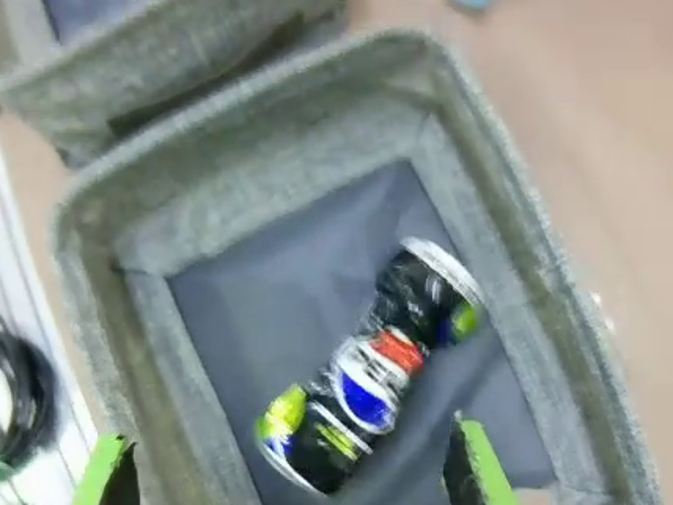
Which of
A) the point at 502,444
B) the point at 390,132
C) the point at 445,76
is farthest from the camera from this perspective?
the point at 390,132

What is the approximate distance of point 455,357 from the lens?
306 mm

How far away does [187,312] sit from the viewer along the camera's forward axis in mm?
327

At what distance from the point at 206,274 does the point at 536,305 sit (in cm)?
18.9

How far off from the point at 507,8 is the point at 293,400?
0.283 meters

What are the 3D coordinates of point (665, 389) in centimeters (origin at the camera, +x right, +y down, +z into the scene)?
(19.9, 7.7, 29.6)

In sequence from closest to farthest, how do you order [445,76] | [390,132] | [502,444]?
[445,76], [502,444], [390,132]

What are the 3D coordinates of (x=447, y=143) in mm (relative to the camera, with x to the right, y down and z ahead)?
(63, -61, 315)

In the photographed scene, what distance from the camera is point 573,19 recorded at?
0.342 m

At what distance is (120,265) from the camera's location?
1.060 feet

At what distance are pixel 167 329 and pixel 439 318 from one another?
0.160 meters

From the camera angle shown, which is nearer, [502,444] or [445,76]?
[445,76]

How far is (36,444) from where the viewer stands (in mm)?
451

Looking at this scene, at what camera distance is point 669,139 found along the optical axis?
1.056 ft

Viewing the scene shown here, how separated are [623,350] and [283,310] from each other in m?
0.201

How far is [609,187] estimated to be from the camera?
32.1cm

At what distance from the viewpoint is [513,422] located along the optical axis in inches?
11.63

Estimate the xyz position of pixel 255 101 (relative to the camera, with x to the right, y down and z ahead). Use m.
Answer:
(-0.038, -0.073, 0.267)

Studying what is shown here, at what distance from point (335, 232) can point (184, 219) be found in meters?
0.089

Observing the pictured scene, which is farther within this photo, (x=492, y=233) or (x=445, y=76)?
(x=492, y=233)

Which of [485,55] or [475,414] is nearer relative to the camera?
[475,414]

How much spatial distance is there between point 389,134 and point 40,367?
38.8 cm

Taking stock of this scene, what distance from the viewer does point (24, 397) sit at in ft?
1.482
